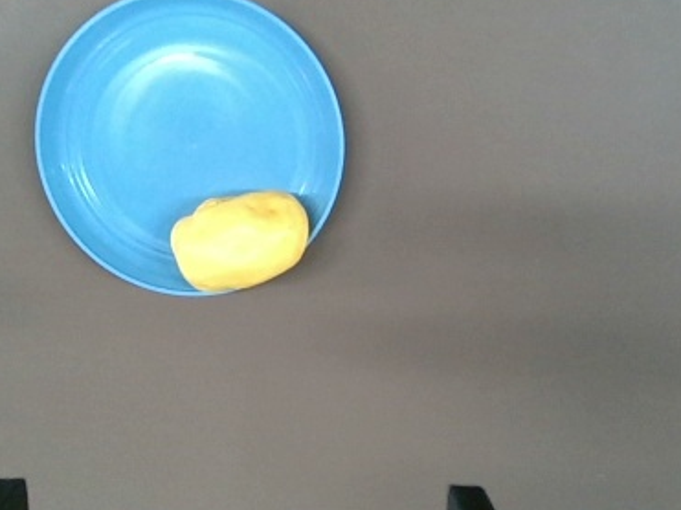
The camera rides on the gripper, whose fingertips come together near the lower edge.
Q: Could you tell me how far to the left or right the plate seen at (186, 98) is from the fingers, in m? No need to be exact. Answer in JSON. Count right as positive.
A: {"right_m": -0.06}
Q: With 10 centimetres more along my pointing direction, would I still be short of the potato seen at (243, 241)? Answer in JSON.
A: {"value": true}
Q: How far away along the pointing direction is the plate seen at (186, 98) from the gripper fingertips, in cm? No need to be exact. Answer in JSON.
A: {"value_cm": 32}
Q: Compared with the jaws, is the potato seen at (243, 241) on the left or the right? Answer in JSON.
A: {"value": "left"}
